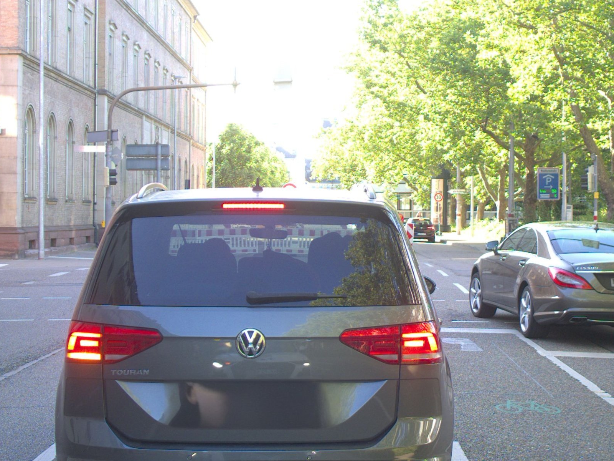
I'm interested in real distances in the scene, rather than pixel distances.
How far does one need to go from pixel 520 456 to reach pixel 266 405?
3360mm

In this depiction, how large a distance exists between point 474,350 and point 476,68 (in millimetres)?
44921

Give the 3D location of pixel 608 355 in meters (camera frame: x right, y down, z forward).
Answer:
(3.31, 1.36, 14.42)

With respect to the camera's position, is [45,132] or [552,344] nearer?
[552,344]

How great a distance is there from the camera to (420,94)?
67.0 m

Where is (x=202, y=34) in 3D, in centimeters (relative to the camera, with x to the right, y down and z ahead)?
(-632, -1177, 7954)

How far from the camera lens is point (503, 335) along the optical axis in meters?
16.1

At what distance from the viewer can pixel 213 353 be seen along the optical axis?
5.27 metres

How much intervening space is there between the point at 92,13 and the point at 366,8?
20.3 metres

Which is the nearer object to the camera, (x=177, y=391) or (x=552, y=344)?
(x=177, y=391)

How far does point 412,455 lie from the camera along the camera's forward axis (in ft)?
17.7

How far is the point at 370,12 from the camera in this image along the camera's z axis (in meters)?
64.3

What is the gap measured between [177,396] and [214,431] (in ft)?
0.68

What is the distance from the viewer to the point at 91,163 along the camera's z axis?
47.3 metres

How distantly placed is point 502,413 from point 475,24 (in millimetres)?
50748

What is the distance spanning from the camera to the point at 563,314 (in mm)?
14911

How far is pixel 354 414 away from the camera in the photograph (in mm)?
5367

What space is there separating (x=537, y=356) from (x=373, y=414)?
29.8ft

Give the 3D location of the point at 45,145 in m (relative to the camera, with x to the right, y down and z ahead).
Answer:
(-8.05, -2.60, 40.49)

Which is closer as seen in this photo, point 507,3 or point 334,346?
point 334,346

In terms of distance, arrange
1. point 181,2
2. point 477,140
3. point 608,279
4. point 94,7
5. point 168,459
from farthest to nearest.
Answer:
point 181,2 > point 477,140 > point 94,7 > point 608,279 > point 168,459

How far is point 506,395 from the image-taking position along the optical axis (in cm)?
1113

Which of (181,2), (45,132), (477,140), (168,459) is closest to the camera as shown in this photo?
(168,459)
